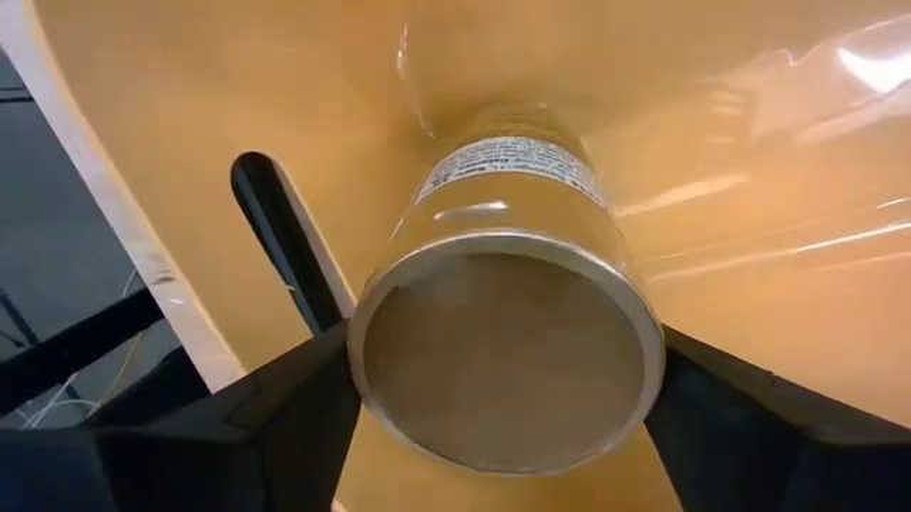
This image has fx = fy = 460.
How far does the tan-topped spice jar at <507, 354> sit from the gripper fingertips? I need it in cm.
2.1
